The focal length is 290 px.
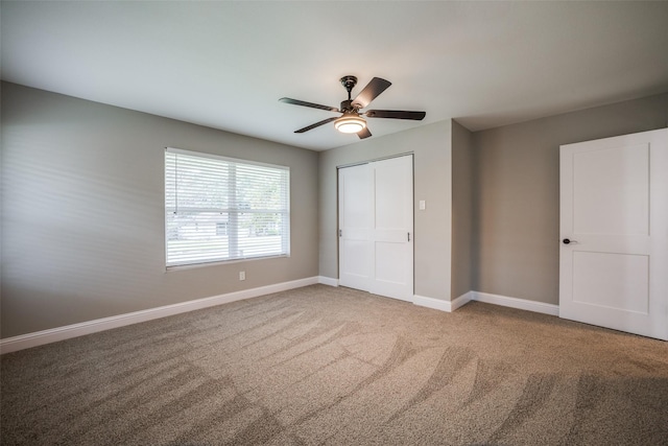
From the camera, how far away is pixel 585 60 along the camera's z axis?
2.31 metres

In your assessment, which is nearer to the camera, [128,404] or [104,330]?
[128,404]

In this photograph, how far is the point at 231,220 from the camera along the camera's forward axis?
165 inches

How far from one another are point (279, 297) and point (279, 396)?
245cm

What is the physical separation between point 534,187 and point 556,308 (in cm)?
152

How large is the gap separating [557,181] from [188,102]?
443 cm

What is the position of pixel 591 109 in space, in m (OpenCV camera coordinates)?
(2.97, -1.31, 3.31)

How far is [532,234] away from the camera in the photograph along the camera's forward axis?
372 centimetres

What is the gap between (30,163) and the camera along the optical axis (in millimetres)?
2736

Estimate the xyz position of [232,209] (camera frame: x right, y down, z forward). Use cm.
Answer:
(-149, -20, 418)

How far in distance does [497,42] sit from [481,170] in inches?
90.7

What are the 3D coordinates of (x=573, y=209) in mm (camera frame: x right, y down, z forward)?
(2734, -155, 3270)

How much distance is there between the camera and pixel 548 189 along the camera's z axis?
3590mm

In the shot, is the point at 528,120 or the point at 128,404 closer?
the point at 128,404

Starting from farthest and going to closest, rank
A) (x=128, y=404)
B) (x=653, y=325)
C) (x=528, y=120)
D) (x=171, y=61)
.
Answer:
(x=528, y=120) → (x=653, y=325) → (x=171, y=61) → (x=128, y=404)

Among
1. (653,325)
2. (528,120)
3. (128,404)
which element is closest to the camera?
(128,404)

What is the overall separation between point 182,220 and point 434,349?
332 centimetres

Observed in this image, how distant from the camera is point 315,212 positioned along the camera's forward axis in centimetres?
534

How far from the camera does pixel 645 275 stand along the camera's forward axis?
288cm

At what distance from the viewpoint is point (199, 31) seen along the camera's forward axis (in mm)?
1969

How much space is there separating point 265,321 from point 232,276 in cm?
113

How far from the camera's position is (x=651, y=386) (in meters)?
2.02

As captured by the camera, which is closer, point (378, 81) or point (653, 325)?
point (378, 81)
